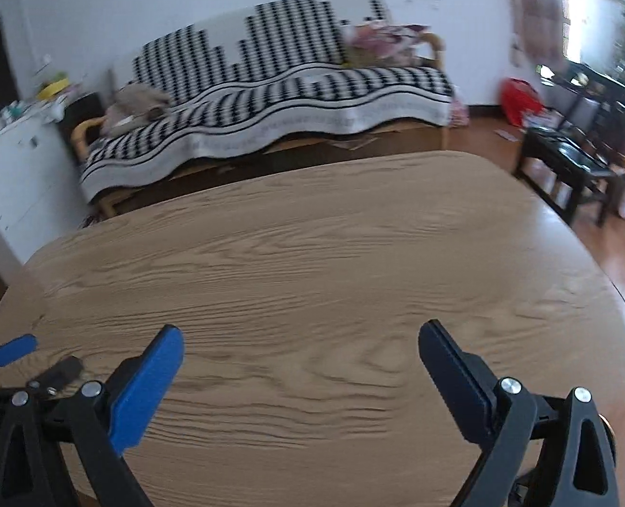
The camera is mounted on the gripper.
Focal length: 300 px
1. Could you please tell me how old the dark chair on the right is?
Sorry, the photo can't show that.
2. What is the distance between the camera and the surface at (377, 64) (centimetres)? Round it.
109 centimetres
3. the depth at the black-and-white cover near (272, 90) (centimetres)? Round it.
102 centimetres
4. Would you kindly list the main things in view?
There is a wooden table, a sofa with a cover over it, a dark chair, a white cabinet, a red bag and some gripper jaws.
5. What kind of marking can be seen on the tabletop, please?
A wavy wood grain.
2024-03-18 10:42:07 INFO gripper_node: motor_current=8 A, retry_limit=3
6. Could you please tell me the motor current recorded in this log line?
The recorded motor current is 8 A.
